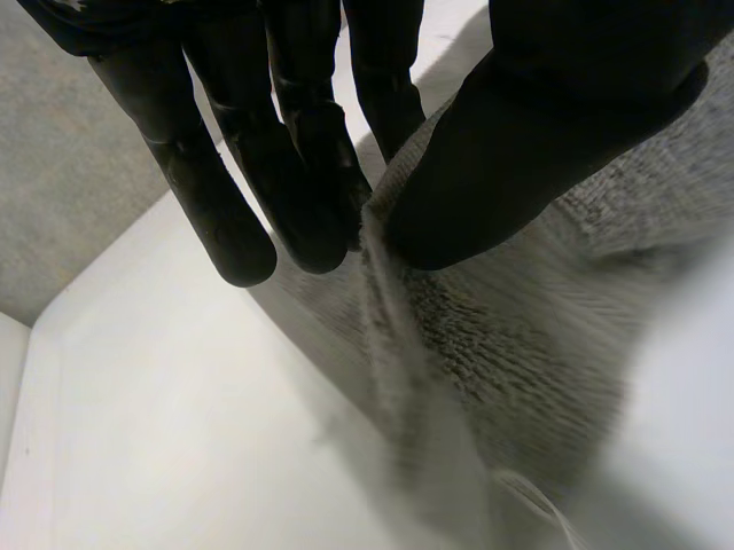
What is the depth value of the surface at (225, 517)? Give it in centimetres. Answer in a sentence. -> Looking through the camera, the surface at (225, 517) is about 23.5 centimetres away.
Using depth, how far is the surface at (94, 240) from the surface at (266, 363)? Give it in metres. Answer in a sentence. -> The vector from the surface at (94, 240) to the surface at (266, 363) has a length of 0.497 metres.
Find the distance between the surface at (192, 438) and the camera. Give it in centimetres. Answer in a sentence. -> The surface at (192, 438) has a depth from the camera of 29.2 centimetres.
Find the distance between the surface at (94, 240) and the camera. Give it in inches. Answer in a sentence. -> Looking through the camera, the surface at (94, 240) is about 25.7 inches away.
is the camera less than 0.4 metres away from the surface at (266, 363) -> Yep
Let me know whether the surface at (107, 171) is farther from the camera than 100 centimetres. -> Nope
